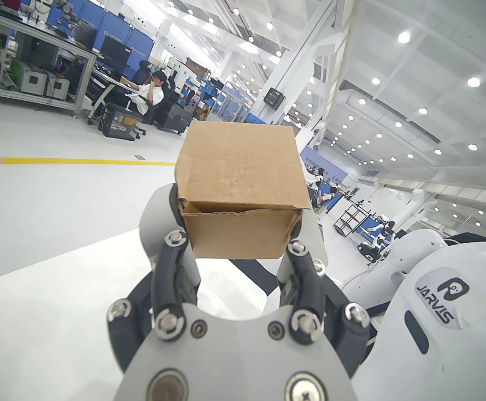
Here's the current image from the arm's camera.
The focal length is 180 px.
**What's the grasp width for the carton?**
About 72mm.

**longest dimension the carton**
Somewhere around 102mm.

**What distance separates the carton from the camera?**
Estimated at 103mm.

